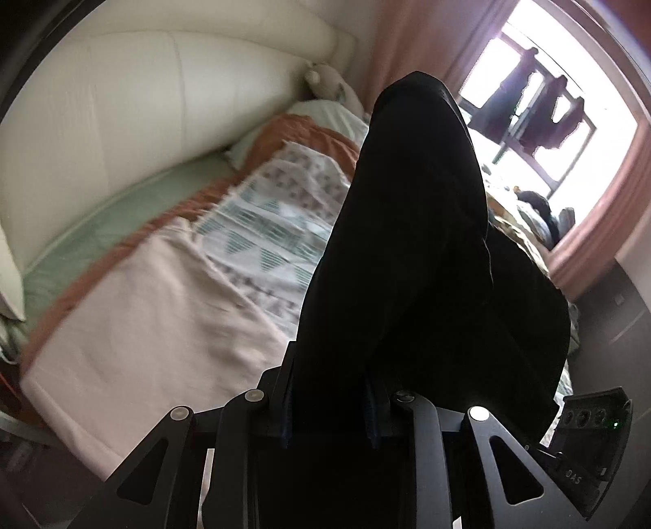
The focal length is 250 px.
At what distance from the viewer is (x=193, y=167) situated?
583 millimetres

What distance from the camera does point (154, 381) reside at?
9.01 inches

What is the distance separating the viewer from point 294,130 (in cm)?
68.9

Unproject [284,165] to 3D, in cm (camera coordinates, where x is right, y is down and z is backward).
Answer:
(-11.7, -31.9, -62.3)

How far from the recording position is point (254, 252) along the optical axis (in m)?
0.486

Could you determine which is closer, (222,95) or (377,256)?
(377,256)

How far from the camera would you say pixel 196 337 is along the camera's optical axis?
29.6 cm

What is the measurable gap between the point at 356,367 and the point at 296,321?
34.3 centimetres

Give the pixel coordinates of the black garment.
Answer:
[427,252]

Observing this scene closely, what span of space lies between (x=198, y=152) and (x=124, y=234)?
1.091 feet

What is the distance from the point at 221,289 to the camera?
0.356 m

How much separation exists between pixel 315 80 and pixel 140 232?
89.1cm

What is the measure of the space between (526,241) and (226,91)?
1.641m

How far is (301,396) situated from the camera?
8.1 centimetres

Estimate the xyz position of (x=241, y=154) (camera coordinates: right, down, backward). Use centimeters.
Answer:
(-27.2, -40.4, -68.2)

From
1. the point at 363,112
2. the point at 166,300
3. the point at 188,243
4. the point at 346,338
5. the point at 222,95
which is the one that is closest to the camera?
the point at 346,338

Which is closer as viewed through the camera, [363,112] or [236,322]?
[236,322]

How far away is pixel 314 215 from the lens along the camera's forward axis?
647 millimetres
